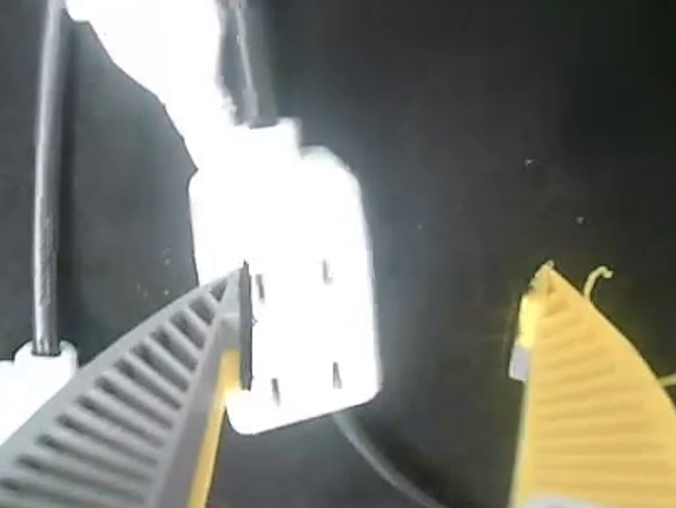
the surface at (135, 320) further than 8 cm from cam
Yes
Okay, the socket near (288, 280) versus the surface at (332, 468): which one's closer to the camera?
The socket near (288, 280)
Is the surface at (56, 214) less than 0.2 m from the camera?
Yes
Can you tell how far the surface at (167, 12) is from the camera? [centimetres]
12.1 cm
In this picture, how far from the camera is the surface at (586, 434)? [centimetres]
9.4 cm
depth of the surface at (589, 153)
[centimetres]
14.6 cm
